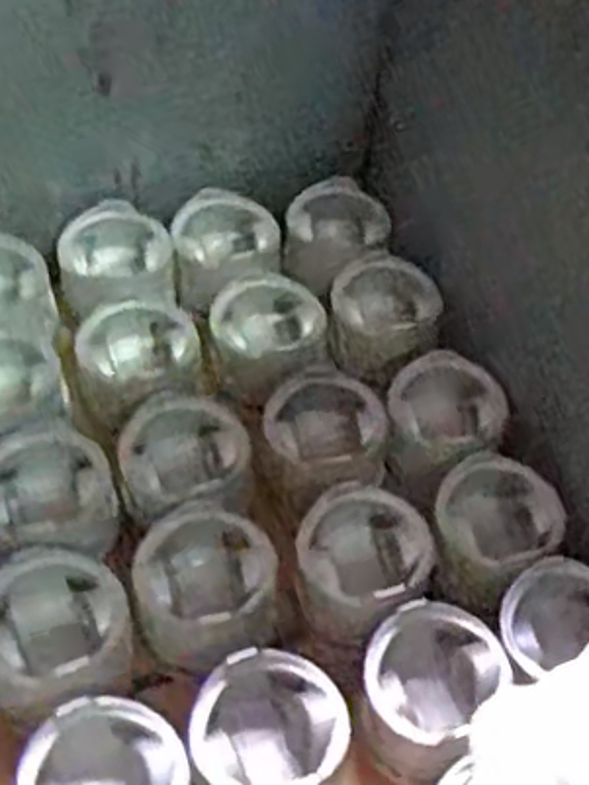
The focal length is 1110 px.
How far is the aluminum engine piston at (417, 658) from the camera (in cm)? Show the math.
Edge pixels: (481, 620), (384, 724)
True span ≈ 10.2 cm
Apparent span = √((481 - 384)² + (724 - 620)²) = 142 px
Distance = focal length · true span / apparent span = 1110 · 10.2 / 142 = 79.7 cm
